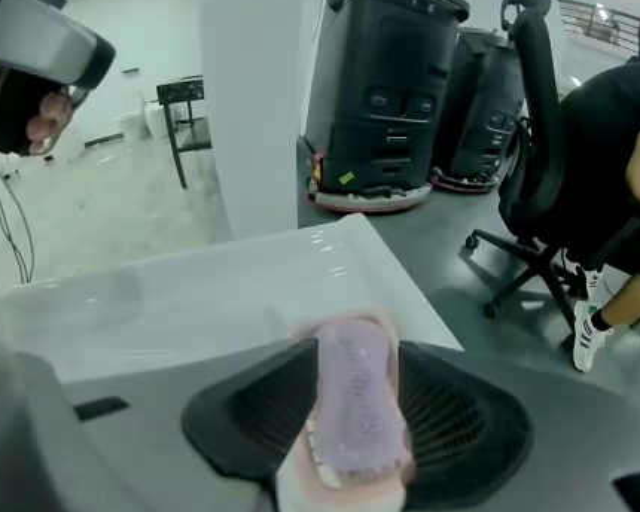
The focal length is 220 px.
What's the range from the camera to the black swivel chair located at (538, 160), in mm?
453 mm
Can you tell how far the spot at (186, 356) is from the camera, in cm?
16.3 cm
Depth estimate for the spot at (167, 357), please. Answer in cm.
16.1 cm
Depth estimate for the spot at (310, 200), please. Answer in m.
1.060 m
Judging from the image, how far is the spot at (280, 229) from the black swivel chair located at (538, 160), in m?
0.917 m
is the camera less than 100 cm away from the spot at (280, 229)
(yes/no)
yes
